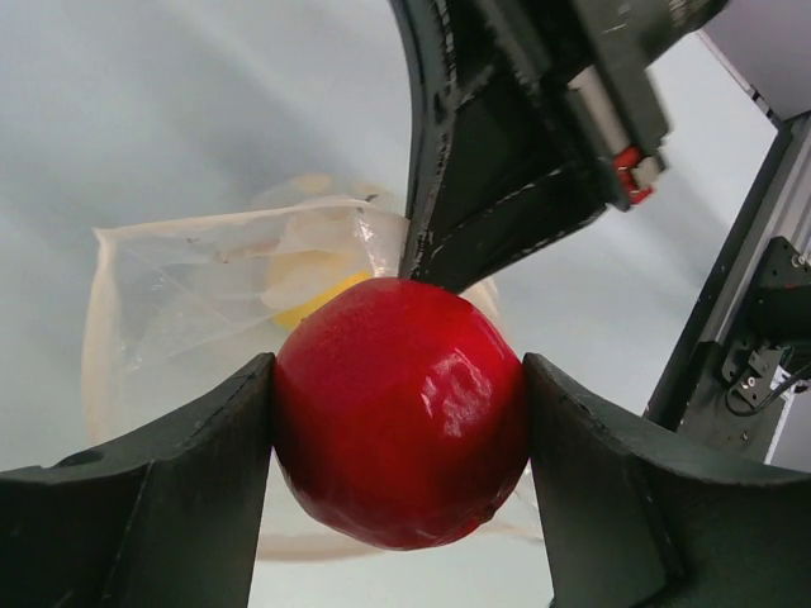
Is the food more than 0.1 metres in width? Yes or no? No.
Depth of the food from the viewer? Approximately 0.111 metres.
